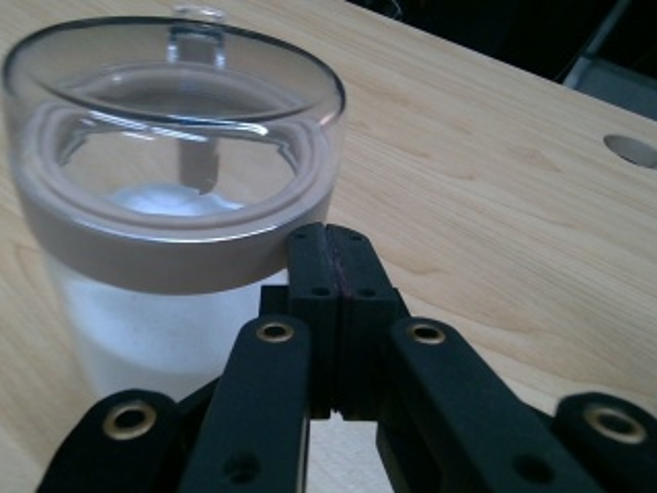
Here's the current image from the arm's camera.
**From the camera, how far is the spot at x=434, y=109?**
approx. 361 mm

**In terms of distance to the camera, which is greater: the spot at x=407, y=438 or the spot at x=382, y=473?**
the spot at x=382, y=473

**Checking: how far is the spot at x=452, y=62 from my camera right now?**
approx. 444 mm

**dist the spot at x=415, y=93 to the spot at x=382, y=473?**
approx. 307 mm

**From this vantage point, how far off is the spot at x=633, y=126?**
approx. 416 mm

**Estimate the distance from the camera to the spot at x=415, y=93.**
approx. 377 mm

